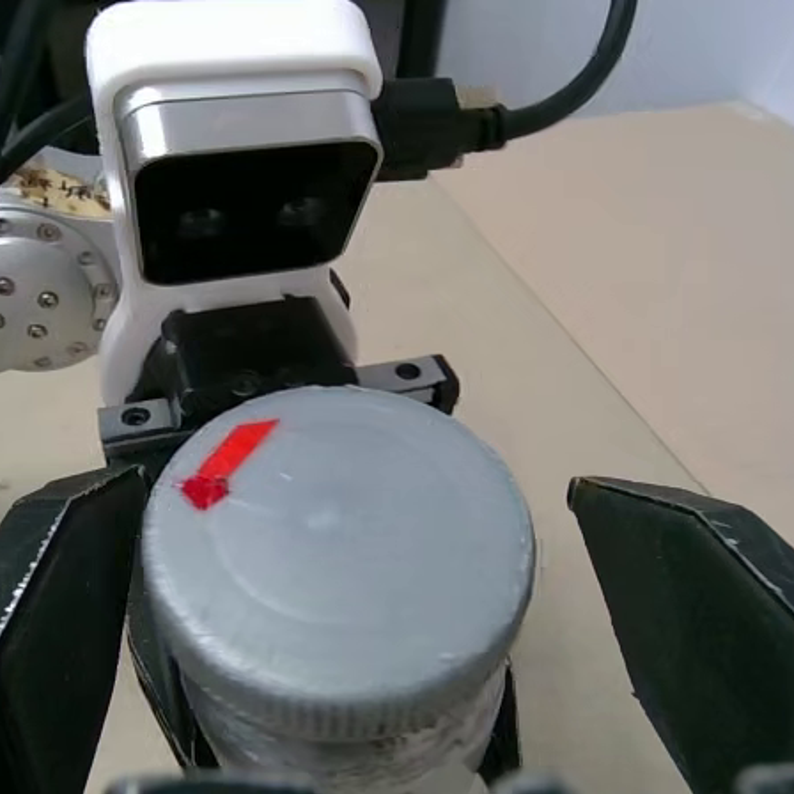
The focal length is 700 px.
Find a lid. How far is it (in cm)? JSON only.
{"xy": [332, 541], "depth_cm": 8.2}
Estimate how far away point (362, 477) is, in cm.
8.9
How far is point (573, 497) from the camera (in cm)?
9.7
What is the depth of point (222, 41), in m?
0.104
